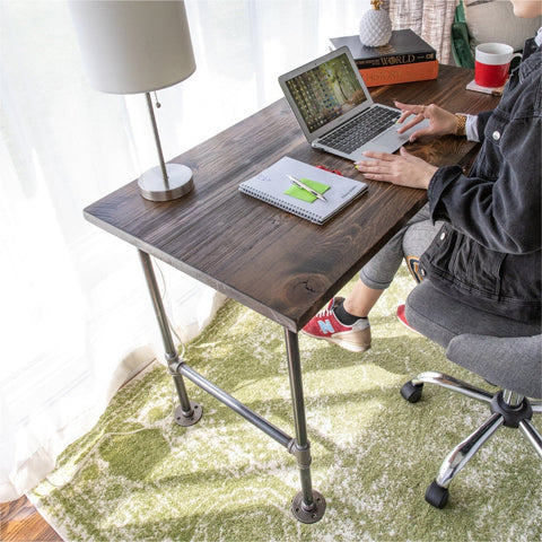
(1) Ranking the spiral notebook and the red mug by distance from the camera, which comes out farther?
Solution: red mug
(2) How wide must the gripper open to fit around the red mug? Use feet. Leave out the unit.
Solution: 0.3
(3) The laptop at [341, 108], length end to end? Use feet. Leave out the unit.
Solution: 1.1
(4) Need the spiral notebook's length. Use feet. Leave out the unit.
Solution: 0.9
